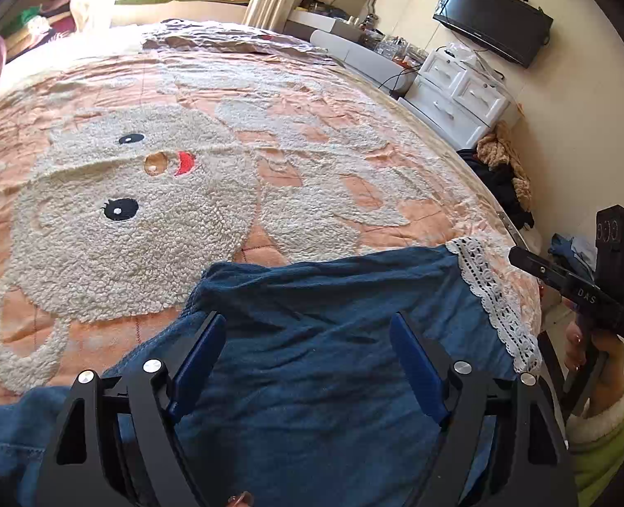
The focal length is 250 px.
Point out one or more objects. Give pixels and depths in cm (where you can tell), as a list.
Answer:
- bed (348, 186): 27.2 cm
- white dresser (459, 96): 97.1 cm
- blue pants (327, 359): 13.6 cm
- wall TV (491, 26)

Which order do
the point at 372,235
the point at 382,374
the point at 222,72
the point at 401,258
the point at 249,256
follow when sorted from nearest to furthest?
the point at 382,374 → the point at 249,256 → the point at 401,258 → the point at 372,235 → the point at 222,72

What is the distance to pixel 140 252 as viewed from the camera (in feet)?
0.464

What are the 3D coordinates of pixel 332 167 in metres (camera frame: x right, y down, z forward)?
(0.024, -0.101, 0.286)

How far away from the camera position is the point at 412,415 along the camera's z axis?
0.425ft

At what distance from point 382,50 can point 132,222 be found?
2.140m

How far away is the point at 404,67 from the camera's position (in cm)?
116.9

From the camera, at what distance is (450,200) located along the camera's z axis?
1.190 feet

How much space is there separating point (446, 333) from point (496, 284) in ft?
0.361

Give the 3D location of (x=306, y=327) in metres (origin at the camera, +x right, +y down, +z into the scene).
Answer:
(-0.003, 0.043, 0.143)

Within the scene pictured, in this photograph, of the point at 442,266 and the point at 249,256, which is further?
the point at 442,266

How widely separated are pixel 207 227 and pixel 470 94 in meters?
1.400

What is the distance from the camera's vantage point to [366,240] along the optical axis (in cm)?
22.7

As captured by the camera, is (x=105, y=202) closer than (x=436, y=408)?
No

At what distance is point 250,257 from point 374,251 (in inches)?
4.35

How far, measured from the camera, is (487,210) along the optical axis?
16.32 inches

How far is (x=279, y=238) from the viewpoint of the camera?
0.627ft

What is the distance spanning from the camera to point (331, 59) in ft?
2.512
